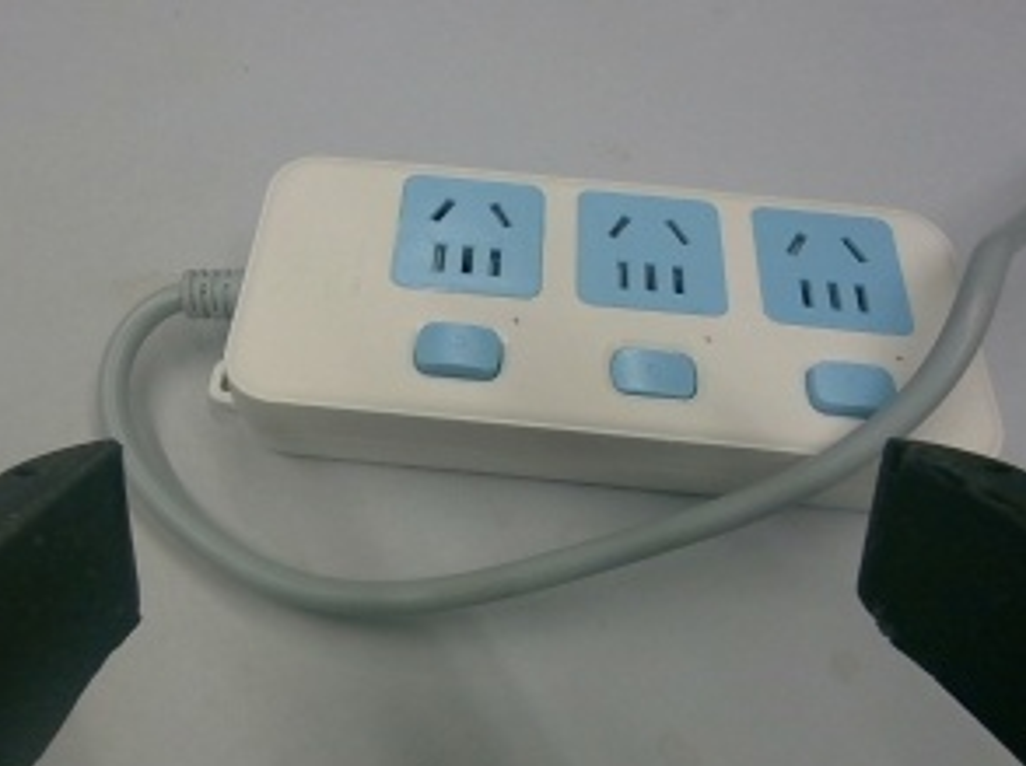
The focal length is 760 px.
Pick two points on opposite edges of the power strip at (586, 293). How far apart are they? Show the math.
True size ≈ 7.1 cm
Opposite edges: (569, 477), (597, 184)
Size in the image = √((597 - 569)² + (477 - 184)²) = 294 px
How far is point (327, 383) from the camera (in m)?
0.159
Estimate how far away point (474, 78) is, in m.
0.242
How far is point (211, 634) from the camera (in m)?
0.163
